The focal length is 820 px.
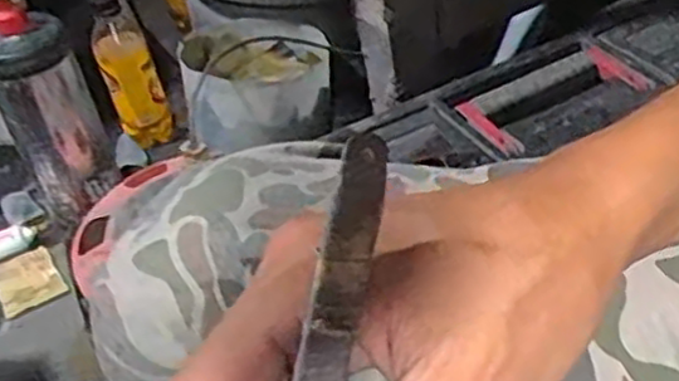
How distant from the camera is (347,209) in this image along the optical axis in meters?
0.198

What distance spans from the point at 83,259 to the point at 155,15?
1.664 ft

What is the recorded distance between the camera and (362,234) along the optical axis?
0.665ft

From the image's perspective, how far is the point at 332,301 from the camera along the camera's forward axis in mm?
203

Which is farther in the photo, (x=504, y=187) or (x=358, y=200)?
(x=504, y=187)

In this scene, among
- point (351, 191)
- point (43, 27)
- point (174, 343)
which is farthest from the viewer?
point (43, 27)

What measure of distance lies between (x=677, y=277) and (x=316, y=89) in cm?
58.2

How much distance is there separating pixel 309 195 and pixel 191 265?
47mm

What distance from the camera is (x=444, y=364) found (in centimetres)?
20.7

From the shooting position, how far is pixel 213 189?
0.302m

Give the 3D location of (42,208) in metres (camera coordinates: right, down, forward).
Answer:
(-0.304, 0.018, 0.890)

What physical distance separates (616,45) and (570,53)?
0.044 m

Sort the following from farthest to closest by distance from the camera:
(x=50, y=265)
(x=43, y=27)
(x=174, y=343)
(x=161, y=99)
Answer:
(x=161, y=99)
(x=50, y=265)
(x=43, y=27)
(x=174, y=343)

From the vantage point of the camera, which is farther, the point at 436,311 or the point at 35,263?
the point at 35,263

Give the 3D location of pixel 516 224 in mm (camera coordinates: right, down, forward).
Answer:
(47, 9, 215)

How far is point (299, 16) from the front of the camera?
87.6 cm

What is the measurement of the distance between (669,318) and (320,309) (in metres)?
0.135

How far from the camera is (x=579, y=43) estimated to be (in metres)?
0.707

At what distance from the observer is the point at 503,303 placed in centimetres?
20.8

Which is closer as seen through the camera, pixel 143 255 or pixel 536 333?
pixel 536 333

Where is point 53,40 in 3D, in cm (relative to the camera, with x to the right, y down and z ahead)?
(-24.3, -12.9, 73.6)

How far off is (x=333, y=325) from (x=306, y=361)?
0.011 metres

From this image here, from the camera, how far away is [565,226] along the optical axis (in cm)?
21.6
